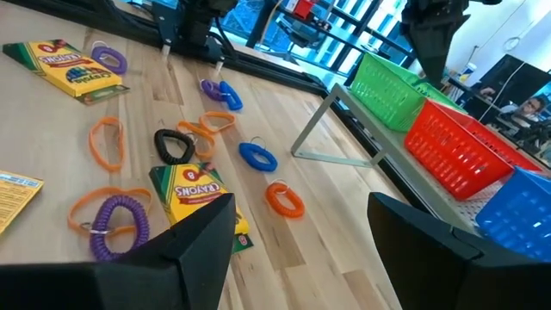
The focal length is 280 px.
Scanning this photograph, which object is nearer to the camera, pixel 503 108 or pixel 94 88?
pixel 94 88

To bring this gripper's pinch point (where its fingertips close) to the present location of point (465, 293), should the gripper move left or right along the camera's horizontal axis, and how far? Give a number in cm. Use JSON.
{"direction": "right", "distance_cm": 2.9}

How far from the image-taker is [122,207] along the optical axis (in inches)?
9.81

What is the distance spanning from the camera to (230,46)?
61.7 cm

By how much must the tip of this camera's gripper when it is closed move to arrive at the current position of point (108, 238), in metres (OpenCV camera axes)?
(-0.152, 0.051, 0.116)

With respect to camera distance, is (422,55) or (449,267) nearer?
(449,267)

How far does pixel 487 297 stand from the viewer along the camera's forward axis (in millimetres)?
53

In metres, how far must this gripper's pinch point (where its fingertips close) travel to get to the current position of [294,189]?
0.29

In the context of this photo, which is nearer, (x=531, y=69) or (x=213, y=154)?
(x=213, y=154)

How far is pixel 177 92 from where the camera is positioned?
0.44m

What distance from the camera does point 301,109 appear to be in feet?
2.09

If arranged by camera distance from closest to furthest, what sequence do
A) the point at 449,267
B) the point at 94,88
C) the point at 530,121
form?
the point at 449,267
the point at 94,88
the point at 530,121

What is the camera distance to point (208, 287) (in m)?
0.07

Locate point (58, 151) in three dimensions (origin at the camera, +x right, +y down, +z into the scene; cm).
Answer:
(-21.3, -0.2, 26.1)

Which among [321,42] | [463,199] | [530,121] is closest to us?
[463,199]

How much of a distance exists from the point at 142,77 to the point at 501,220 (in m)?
0.48

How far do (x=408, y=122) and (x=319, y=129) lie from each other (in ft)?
0.88

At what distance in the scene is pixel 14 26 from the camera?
36.7 centimetres

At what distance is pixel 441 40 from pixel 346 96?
133 millimetres

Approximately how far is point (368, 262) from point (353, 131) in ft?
1.28

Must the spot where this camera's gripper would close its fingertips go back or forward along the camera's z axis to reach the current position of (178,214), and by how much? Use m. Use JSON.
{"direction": "forward", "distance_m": 0.154}

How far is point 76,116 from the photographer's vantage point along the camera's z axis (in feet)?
1.00

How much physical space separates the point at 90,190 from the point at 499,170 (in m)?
0.38

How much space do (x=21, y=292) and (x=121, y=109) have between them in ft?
1.20

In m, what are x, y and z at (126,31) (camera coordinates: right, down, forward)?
(-0.274, -0.218, 0.487)

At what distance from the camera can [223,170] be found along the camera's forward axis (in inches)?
14.02

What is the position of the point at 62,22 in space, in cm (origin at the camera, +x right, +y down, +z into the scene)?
(-34.3, -20.6, 42.9)
